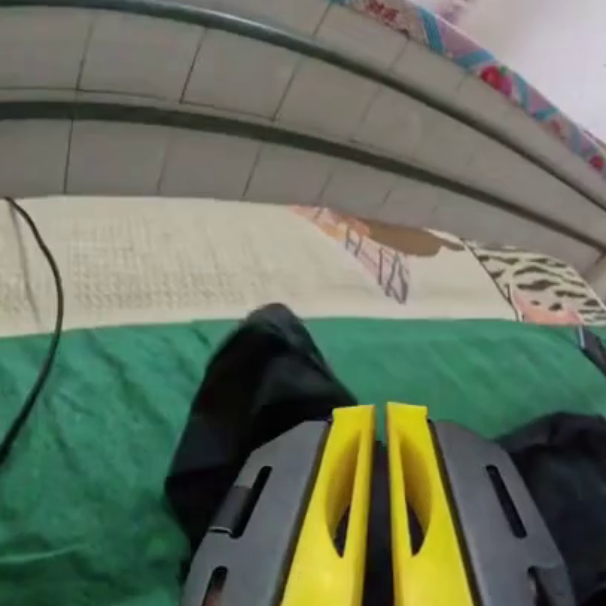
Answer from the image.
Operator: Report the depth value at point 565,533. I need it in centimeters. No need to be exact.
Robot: 32 centimeters, roughly.
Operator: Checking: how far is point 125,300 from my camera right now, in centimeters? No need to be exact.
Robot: I'd estimate 37 centimeters.
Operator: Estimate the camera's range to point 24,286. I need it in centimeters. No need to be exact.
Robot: 33 centimeters or so.
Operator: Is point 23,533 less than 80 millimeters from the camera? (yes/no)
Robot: no
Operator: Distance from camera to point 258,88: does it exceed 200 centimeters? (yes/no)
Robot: no
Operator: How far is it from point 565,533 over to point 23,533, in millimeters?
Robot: Estimated: 462 millimeters.
